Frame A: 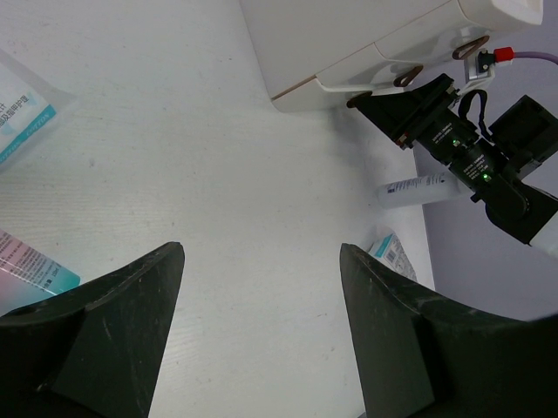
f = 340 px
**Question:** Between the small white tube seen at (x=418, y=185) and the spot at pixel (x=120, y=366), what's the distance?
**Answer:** 0.52 meters

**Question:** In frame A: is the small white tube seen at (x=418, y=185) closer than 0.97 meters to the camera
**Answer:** yes

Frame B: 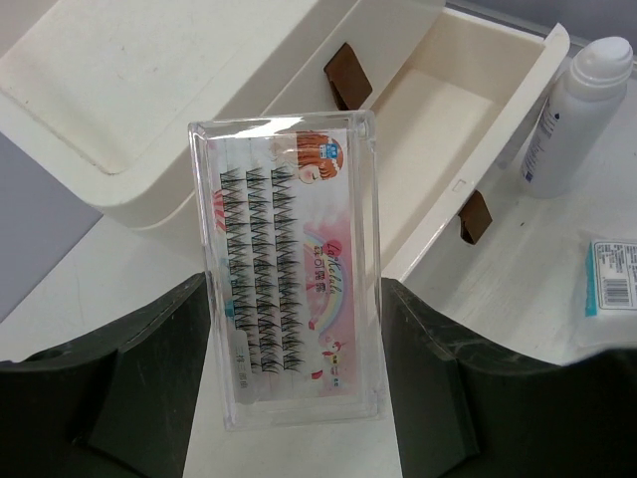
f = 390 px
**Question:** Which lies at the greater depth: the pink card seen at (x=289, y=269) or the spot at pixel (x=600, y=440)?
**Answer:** the pink card seen at (x=289, y=269)

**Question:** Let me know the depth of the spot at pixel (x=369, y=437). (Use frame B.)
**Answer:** 0.33 meters

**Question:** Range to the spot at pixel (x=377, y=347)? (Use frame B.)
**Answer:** 0.15 meters

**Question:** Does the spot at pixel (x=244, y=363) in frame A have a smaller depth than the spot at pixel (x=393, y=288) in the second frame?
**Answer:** no

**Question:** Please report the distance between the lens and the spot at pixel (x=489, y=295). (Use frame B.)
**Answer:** 0.34 meters

